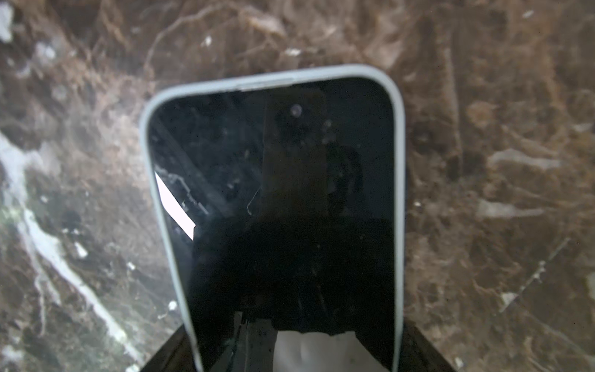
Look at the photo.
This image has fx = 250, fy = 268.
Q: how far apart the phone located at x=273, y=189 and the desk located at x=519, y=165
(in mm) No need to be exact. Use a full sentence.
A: The segment joining the phone located at x=273, y=189 and the desk located at x=519, y=165 has a length of 82 mm.
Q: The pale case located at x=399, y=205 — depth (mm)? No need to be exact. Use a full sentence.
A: The pale case located at x=399, y=205 sits 85 mm from the camera.
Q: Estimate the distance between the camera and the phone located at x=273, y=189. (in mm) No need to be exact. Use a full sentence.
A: Judging by eye, the phone located at x=273, y=189 is 82 mm from the camera.
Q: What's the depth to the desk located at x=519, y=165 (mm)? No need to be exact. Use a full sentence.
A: From where the picture was taken, the desk located at x=519, y=165 is about 83 mm away.
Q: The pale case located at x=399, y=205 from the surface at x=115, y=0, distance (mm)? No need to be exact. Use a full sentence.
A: The distance separating the pale case located at x=399, y=205 and the surface at x=115, y=0 is roughly 107 mm.
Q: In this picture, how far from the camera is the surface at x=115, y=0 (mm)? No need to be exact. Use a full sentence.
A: Relative to the camera, the surface at x=115, y=0 sits at a depth of 75 mm.
